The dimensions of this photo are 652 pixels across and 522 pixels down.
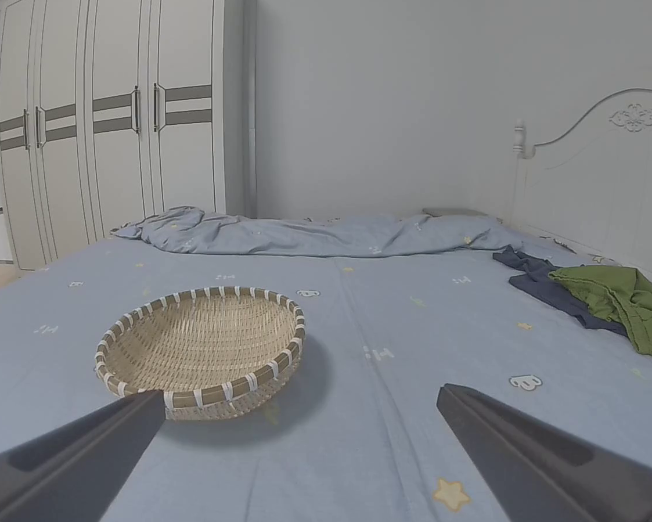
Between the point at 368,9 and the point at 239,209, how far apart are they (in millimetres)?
1533

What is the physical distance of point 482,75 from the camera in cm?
169.6

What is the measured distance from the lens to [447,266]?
0.87 metres

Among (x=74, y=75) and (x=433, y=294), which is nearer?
(x=433, y=294)

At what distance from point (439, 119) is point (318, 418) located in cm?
201.4

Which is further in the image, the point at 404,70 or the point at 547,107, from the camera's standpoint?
the point at 404,70

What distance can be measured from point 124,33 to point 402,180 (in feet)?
6.04

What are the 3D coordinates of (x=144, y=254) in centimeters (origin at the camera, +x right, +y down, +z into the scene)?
(-58.9, -1.8, 87.9)

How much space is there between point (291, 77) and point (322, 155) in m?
0.54

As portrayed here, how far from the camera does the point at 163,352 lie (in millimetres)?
414

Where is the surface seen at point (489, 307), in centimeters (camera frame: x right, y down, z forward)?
(36.2, 10.4, 62.7)

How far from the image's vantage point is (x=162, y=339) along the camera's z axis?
434mm

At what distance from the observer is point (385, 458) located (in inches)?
11.12

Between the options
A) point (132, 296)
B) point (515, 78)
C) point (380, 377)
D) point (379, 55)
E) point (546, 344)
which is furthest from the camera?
point (379, 55)

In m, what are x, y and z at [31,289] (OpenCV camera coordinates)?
(-0.761, 0.084, 0.565)

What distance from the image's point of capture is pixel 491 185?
5.700 ft

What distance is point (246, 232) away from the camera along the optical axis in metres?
1.01

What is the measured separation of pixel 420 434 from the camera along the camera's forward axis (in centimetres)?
31.4

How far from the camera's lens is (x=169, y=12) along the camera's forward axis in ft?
3.50

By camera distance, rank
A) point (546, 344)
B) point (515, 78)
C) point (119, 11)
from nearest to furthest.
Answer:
point (546, 344)
point (119, 11)
point (515, 78)

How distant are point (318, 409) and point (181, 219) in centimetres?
97.8

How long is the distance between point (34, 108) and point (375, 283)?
199.1 centimetres

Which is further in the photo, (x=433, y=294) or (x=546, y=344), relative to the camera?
(x=433, y=294)
